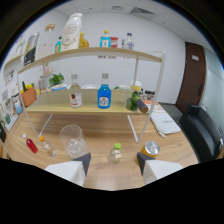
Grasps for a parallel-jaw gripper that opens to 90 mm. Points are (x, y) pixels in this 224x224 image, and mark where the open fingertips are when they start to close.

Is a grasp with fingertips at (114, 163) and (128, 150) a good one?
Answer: No

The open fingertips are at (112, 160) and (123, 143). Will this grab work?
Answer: No

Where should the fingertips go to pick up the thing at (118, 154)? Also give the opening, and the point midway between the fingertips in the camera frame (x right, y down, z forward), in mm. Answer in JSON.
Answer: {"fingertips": [[108, 147], [124, 155]], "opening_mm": 51, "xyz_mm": [12, 114, 237]}

